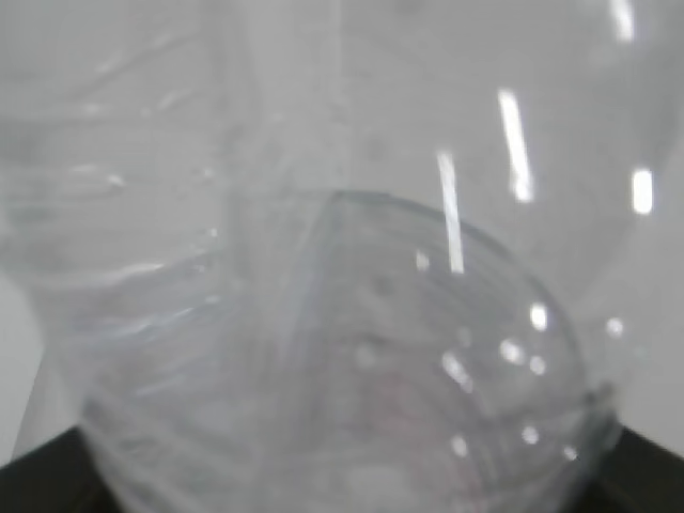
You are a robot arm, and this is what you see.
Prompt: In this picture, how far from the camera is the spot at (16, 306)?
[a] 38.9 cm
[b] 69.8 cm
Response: [a] 38.9 cm

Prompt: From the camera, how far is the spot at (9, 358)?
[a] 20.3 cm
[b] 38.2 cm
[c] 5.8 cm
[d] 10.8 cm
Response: [b] 38.2 cm

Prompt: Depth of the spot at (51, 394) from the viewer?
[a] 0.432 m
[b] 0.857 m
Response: [a] 0.432 m

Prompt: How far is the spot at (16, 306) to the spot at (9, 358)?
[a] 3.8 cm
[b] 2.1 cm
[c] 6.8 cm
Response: [a] 3.8 cm

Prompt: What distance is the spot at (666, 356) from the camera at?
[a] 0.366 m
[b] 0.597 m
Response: [a] 0.366 m

